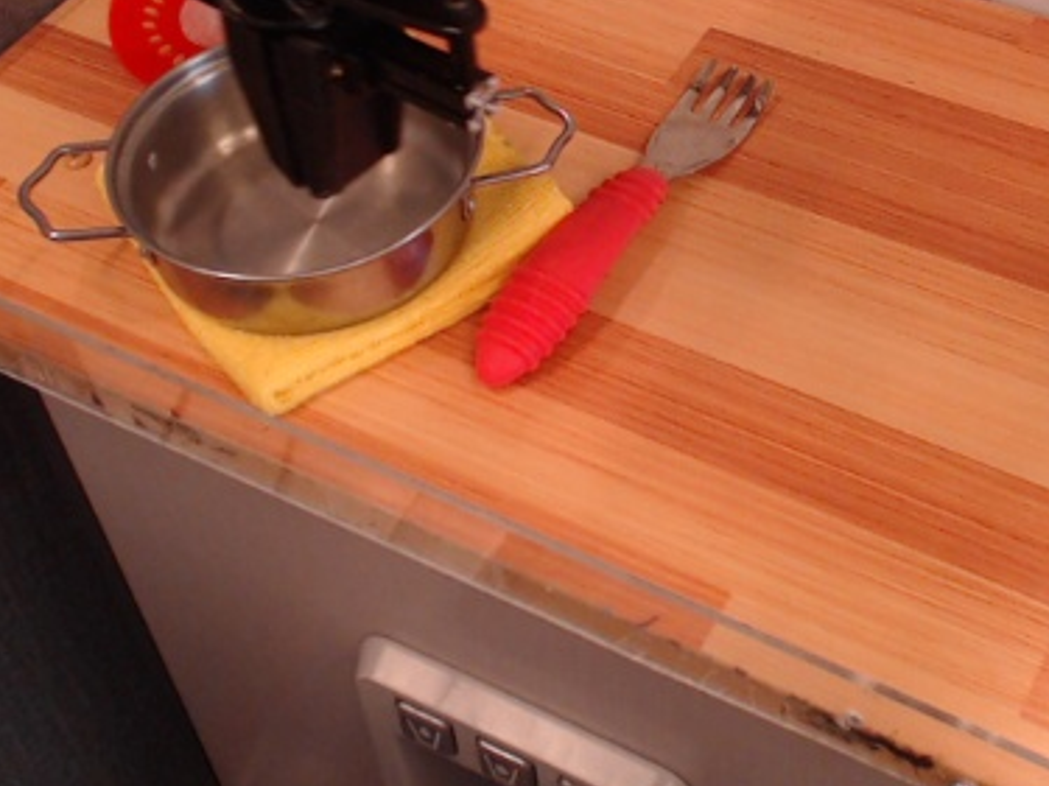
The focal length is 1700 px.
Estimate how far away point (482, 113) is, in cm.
37.4
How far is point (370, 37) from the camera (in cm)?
38.0
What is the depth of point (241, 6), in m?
0.384
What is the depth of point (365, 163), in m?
0.413
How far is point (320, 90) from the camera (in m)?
0.381
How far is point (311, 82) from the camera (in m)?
0.381
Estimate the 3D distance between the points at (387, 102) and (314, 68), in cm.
3.6
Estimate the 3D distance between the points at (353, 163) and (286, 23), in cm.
3.6
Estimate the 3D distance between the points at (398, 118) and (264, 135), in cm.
3.2
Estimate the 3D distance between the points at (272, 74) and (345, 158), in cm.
2.6
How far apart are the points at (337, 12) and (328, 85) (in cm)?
1.6
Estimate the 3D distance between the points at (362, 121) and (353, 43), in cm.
3.3
